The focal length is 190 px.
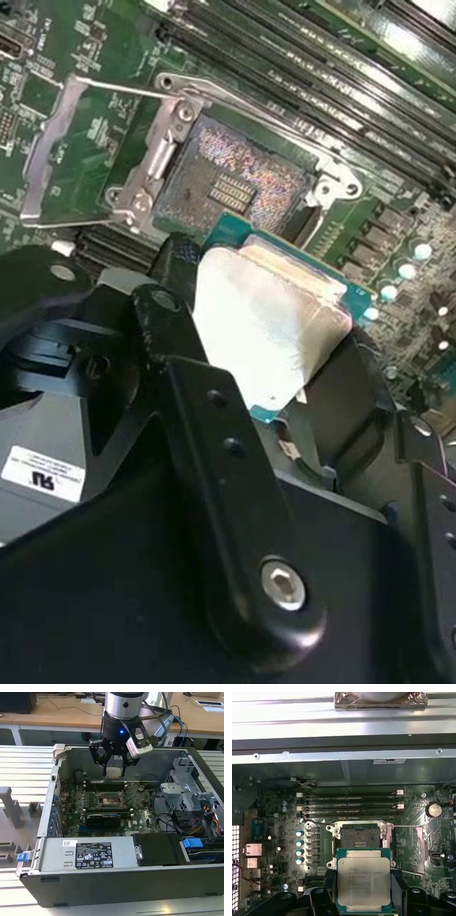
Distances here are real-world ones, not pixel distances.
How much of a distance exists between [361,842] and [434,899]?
17.2 cm

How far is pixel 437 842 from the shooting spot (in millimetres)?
272

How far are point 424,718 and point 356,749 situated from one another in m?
0.243

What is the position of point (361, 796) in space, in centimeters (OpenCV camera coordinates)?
(2.6, -1.1, 28.4)

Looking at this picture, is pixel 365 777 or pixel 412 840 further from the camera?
pixel 412 840

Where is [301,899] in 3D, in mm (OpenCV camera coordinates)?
(-24, 55, 107)

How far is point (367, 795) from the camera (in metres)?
0.283

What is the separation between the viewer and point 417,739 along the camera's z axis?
0.136 m

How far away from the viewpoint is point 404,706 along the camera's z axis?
31.4cm

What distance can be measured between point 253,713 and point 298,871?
282 mm

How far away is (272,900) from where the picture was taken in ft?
0.334

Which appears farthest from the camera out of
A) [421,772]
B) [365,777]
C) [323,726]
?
[323,726]

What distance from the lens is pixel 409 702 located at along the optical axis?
12.16 inches

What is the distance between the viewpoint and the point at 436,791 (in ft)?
0.913

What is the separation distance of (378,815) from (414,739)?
15.7 centimetres

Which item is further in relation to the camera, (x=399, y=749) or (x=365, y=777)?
(x=365, y=777)

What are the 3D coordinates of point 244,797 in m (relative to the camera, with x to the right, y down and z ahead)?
(-0.119, -0.008, 0.225)

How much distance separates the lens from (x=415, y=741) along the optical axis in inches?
5.34

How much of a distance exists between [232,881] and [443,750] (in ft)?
0.902

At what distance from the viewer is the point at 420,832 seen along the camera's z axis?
10.80 inches

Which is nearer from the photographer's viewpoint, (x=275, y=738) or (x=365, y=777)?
(x=275, y=738)

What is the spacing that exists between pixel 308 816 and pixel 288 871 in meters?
0.089

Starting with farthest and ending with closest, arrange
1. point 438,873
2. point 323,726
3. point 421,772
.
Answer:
point 323,726 → point 438,873 → point 421,772
